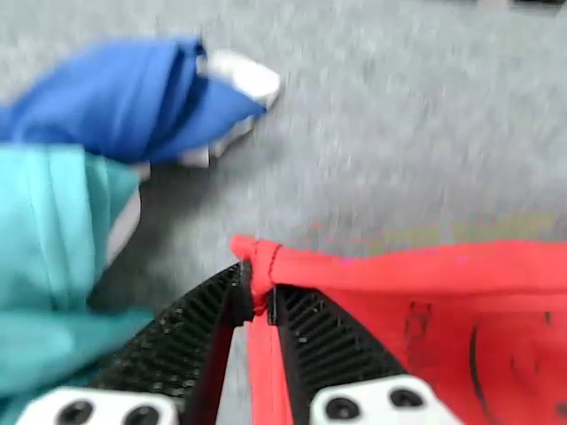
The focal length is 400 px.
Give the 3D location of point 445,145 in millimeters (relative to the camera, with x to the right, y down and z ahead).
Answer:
(104, -37, 244)

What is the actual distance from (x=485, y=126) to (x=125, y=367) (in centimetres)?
24.3

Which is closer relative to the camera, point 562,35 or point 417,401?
point 417,401

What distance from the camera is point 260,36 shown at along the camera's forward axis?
0.882ft

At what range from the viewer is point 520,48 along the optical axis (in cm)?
26.3

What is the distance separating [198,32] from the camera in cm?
26.9

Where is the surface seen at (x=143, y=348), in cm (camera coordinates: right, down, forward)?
(-2.9, 3.1, 9.0)

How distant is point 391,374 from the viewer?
0.082 meters

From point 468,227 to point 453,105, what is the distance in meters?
0.078

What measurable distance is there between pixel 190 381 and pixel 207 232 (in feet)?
0.502

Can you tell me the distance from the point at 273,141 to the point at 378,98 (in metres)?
0.072

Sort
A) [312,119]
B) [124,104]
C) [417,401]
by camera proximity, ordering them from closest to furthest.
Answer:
[417,401] < [124,104] < [312,119]

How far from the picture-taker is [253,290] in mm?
124

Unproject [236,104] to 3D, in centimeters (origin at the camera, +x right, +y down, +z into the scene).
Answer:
(-2.0, -5.7, 22.0)

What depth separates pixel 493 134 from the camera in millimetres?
246

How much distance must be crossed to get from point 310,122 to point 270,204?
59mm

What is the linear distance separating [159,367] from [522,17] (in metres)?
0.312

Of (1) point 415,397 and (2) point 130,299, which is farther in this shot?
(2) point 130,299

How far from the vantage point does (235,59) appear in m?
0.258

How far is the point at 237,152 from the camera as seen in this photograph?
0.245 m

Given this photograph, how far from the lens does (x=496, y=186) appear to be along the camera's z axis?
236 mm

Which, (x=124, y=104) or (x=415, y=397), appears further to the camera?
(x=124, y=104)

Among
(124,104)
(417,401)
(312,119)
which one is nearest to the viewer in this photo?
(417,401)
